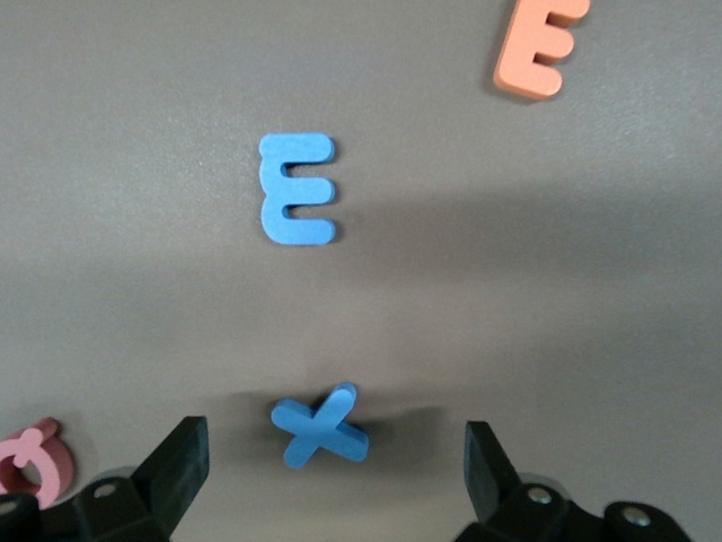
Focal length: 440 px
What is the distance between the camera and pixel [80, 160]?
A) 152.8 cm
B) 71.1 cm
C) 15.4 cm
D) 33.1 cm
C
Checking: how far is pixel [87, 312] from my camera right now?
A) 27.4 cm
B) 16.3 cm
B
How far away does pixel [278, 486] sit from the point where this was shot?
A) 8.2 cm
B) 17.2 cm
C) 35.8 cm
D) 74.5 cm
B
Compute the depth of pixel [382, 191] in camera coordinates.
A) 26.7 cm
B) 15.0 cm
B
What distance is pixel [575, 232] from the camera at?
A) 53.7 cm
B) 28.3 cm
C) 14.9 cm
C
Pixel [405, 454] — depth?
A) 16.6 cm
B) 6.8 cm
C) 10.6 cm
A
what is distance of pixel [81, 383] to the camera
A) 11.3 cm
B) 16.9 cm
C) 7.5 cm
B
